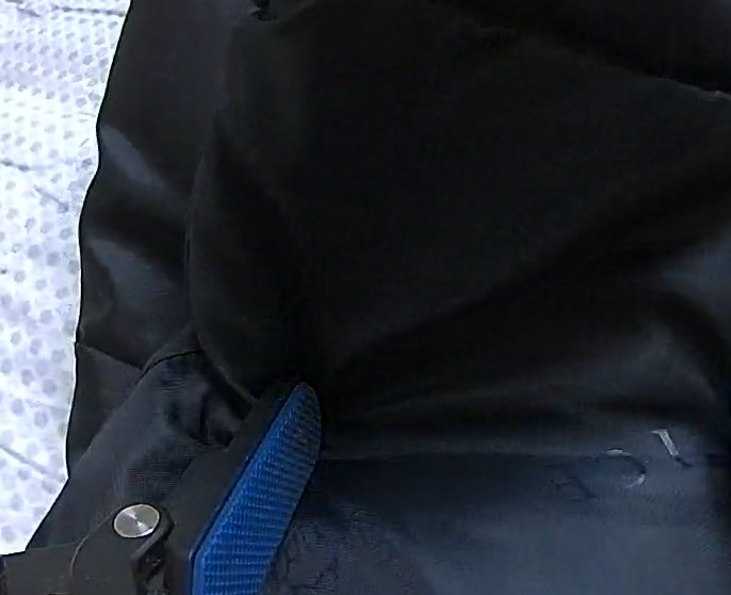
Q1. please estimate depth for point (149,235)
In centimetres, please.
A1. Point (149,235) is at a depth of 12.8 centimetres.

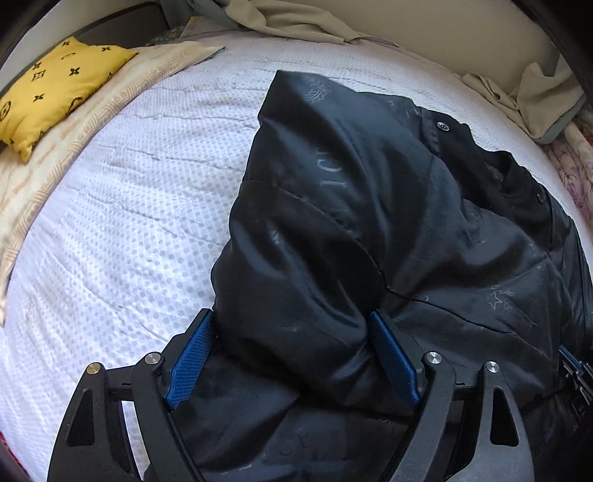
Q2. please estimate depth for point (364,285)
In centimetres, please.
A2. Point (364,285) is at a depth of 9.7 centimetres.

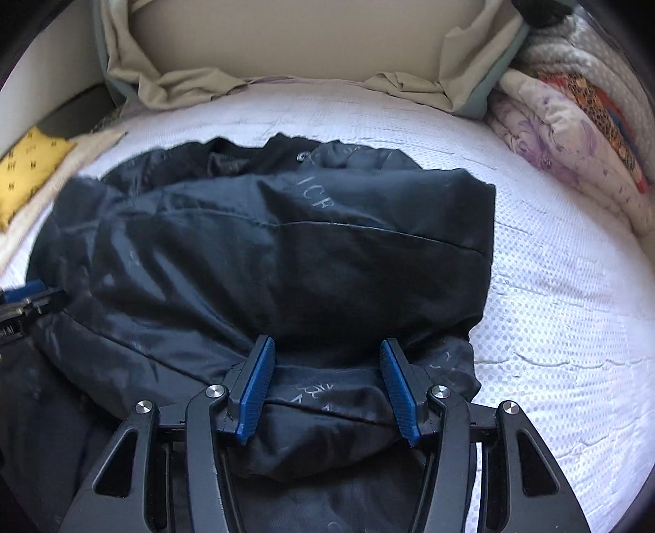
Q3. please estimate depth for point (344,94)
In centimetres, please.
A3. Point (344,94) is at a depth of 49.3 centimetres.

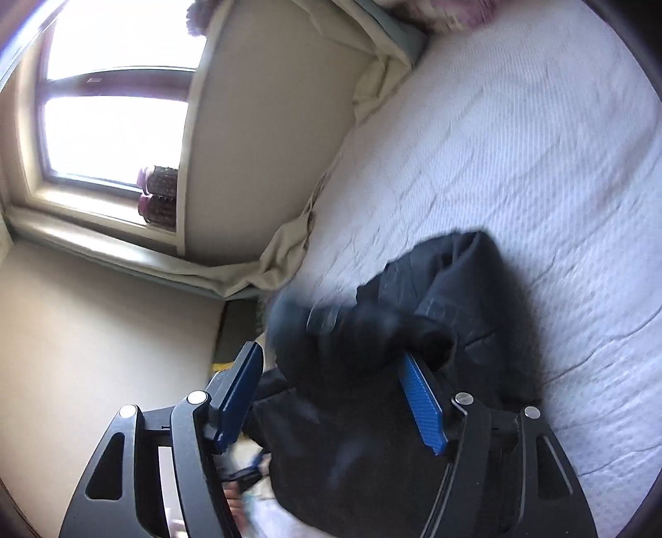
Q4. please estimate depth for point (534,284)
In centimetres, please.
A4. Point (534,284) is at a depth of 13.5 centimetres.

